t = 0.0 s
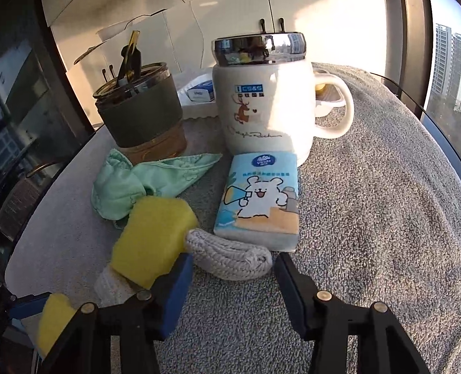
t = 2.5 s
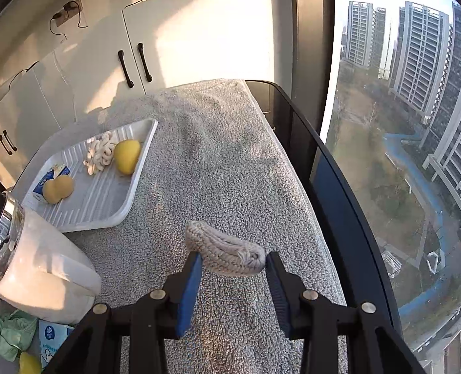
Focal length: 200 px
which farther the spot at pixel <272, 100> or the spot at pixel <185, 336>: the spot at pixel <272, 100>
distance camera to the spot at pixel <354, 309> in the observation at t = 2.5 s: 6.0 centimetres
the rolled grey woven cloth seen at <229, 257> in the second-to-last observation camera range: 10.7 centimetres
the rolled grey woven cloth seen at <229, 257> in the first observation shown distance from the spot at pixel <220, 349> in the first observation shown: 5.7 centimetres
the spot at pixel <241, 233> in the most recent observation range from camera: 17.3 centimetres
